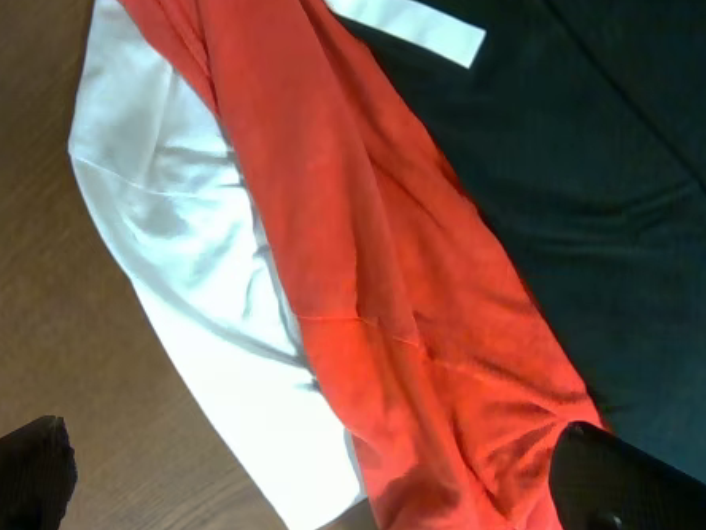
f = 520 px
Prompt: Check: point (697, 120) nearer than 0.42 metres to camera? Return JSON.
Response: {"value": true}

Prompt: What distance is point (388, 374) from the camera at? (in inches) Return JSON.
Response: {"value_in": 8.9}

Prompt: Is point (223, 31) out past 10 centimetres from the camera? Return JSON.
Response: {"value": true}

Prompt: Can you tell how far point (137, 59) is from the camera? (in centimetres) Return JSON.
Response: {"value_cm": 21.9}

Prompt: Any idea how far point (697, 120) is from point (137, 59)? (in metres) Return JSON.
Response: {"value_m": 0.229}

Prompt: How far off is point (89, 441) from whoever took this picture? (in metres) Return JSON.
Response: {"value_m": 0.259}

